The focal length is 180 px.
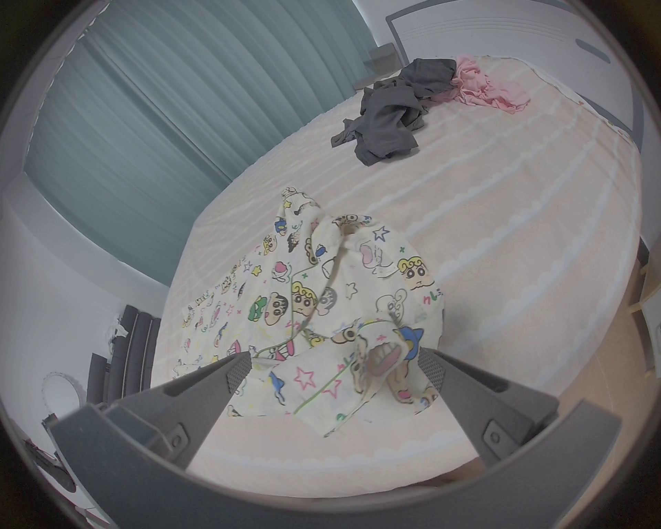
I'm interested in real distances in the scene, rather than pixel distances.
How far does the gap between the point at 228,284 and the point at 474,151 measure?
595 millimetres

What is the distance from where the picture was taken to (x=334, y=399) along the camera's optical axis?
148mm

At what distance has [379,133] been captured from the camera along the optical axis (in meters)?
0.29

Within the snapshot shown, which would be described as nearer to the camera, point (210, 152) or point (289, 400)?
point (289, 400)

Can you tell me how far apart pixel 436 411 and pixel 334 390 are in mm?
100

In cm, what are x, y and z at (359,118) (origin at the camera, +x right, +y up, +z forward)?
(9.5, 46.9, 46.9)

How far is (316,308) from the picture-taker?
0.790 ft

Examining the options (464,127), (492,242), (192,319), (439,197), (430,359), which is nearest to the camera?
(430,359)

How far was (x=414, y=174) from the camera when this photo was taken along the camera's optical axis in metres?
0.28

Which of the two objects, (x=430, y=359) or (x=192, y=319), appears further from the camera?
(x=192, y=319)

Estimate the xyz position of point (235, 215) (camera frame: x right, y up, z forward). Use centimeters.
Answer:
(-36.6, 19.0, 63.4)

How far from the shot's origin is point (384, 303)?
20.3 cm

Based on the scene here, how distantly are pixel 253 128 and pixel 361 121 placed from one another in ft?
3.67

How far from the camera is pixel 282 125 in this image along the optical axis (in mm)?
1159

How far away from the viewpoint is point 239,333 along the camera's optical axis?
29.2 centimetres

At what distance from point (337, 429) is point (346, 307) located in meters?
0.14

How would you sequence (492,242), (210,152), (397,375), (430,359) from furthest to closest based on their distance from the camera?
(210,152), (492,242), (397,375), (430,359)

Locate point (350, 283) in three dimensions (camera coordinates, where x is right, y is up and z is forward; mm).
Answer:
(26, -25, 230)

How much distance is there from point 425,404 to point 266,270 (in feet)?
1.08

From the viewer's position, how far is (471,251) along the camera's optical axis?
0.578ft

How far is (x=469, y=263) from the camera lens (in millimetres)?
172

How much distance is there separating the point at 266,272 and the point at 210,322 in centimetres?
19.5

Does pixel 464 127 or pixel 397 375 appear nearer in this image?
pixel 397 375
